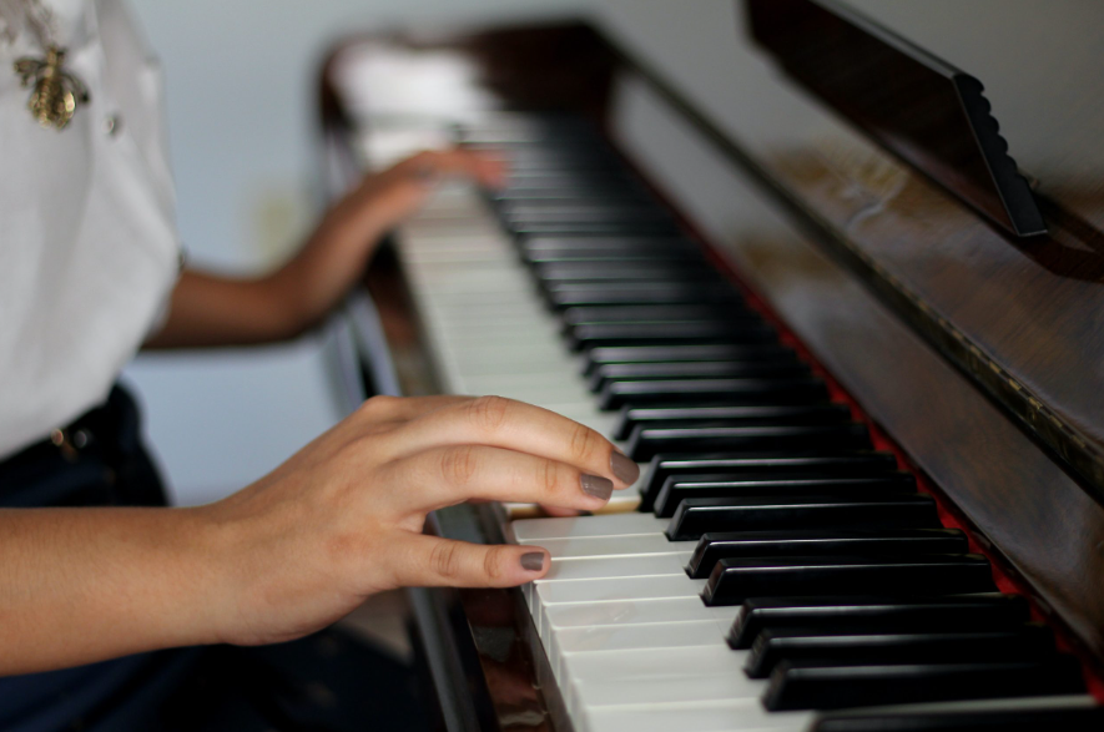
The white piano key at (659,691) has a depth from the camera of 41.7 cm.
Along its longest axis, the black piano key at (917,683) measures 8.5 cm.
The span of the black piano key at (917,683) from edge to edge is 1.0 cm.
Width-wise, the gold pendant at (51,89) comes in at 2.7 cm.
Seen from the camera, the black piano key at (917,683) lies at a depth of 40.9 cm.
